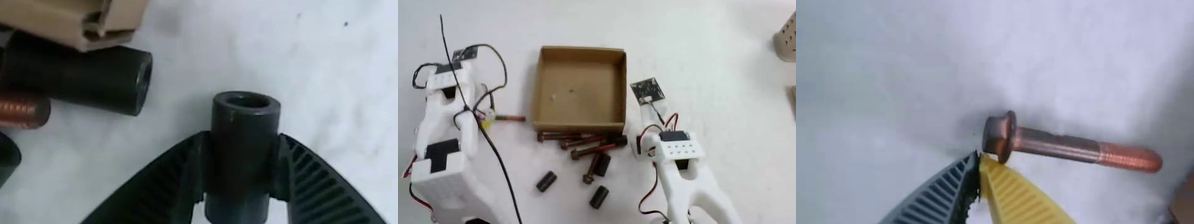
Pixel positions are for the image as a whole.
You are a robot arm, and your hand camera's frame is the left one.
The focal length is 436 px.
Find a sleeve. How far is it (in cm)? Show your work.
Location: (246, 114)
Edge pixels: (214, 159), (274, 163)
Apparent size = √((274 - 214)² + (163 - 159)²) = 60 px
Physical size ≈ 1.6 cm
Distance = focal length · physical size / apparent size = 436 · 1.6 / 60 = 11.6 cm
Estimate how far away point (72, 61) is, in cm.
11.2
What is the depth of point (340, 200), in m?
0.098
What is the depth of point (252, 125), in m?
0.111
